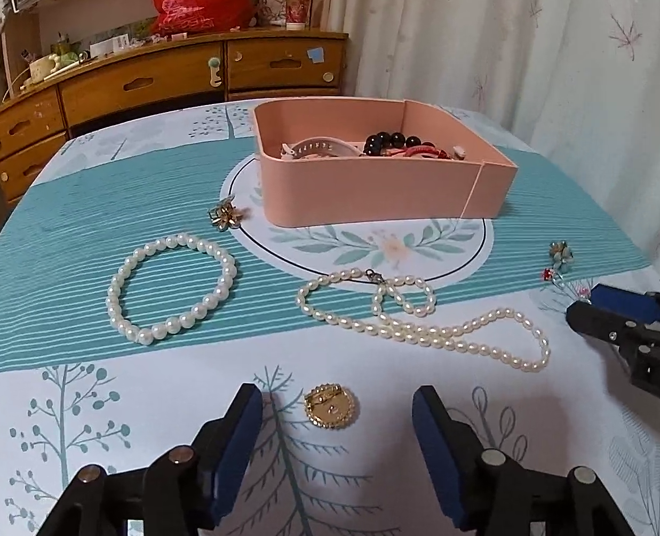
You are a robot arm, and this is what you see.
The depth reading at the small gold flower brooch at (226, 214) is 19.5 centimeters.
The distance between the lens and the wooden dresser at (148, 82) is 69.9 centimeters.
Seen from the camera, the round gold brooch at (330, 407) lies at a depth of 12.1 centimeters.
